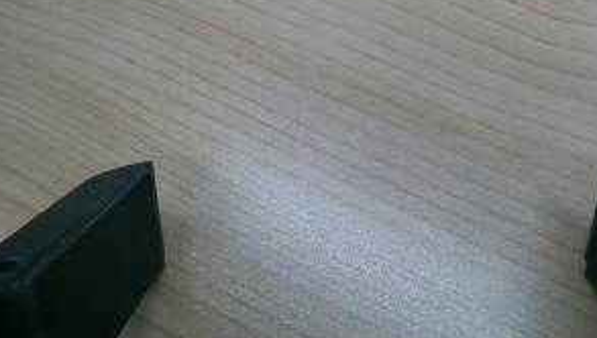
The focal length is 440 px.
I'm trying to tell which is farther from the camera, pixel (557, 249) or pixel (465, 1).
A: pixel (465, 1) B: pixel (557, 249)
A
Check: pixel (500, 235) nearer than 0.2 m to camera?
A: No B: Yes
B
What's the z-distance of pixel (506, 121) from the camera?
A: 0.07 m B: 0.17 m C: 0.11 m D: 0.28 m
C
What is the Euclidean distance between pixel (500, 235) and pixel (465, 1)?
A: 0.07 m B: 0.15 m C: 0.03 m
A
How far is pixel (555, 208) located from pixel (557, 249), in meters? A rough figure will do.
0.01 m.
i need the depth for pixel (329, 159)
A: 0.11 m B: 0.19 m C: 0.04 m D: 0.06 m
A
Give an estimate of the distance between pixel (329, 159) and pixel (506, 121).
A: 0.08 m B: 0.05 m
B
